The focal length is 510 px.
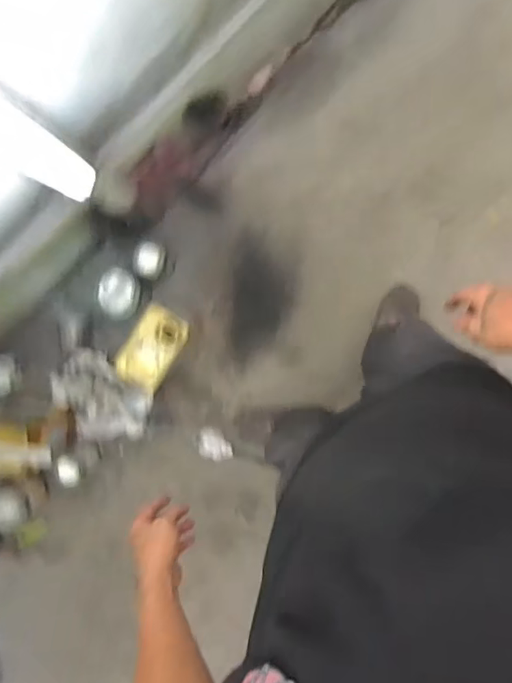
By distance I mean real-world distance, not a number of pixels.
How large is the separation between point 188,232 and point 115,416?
1.655ft

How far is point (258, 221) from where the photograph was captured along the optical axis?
132.0 centimetres

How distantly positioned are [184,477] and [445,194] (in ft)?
3.357

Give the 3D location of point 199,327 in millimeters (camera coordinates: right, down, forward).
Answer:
(-142, -34, 1359)

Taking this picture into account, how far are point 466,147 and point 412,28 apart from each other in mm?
305

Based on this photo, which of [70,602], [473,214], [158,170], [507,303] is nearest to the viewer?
[507,303]

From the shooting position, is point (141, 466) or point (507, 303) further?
point (141, 466)

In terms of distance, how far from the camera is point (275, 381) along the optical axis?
1.400m

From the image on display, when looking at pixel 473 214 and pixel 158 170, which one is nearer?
pixel 473 214

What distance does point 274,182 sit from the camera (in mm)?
1304

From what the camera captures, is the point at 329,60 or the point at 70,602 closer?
the point at 329,60

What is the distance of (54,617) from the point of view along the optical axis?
1527 mm

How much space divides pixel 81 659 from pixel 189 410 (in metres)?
0.880

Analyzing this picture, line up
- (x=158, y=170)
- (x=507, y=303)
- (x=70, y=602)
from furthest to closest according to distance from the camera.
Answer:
(x=70, y=602)
(x=158, y=170)
(x=507, y=303)

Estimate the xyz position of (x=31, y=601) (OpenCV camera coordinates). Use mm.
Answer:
(-627, 739, 1488)

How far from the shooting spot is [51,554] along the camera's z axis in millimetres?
1493

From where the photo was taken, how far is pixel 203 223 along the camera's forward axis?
130.5 centimetres

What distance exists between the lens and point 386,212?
1297 millimetres

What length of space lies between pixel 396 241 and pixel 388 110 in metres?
0.310

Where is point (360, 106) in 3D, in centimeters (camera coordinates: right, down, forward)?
(25.9, -56.9, 126.0)

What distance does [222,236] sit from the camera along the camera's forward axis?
1.319 m

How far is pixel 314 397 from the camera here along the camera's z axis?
54.87 inches

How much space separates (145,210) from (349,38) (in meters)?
0.655
